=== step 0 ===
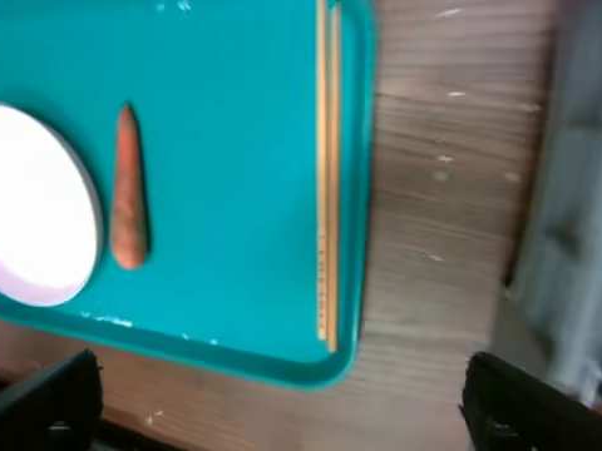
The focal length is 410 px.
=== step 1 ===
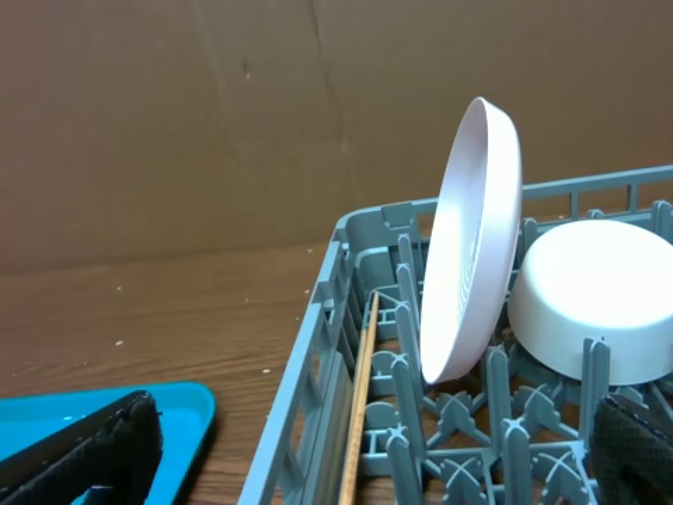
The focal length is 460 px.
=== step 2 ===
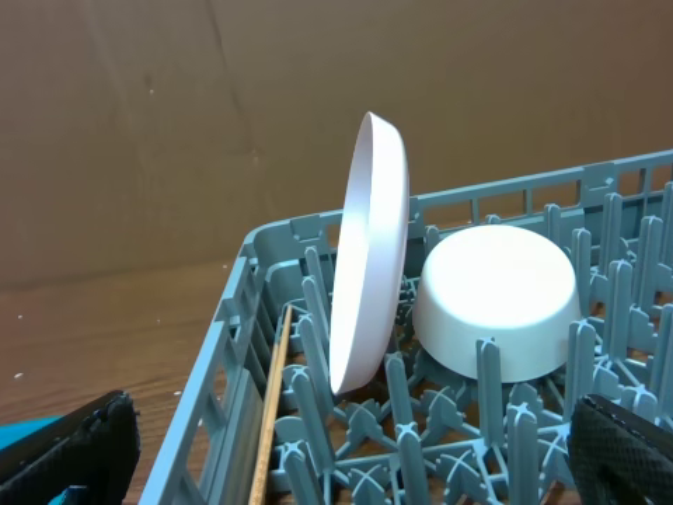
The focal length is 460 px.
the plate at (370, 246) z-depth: 21.7 centimeters
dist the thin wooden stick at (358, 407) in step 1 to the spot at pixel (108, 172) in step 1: 56.9 centimeters
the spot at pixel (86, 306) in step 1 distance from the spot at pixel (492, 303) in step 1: 59.0 centimeters
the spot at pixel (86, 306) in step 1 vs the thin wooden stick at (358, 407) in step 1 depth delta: 32.9 centimeters
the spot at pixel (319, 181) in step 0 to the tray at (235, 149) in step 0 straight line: 6.7 centimeters
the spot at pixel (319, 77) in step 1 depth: 56.8 centimeters
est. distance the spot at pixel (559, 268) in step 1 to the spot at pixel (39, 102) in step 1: 71.3 centimeters
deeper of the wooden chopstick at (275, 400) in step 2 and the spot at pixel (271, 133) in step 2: the spot at pixel (271, 133) in step 2
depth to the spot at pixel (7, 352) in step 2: 53.2 centimeters
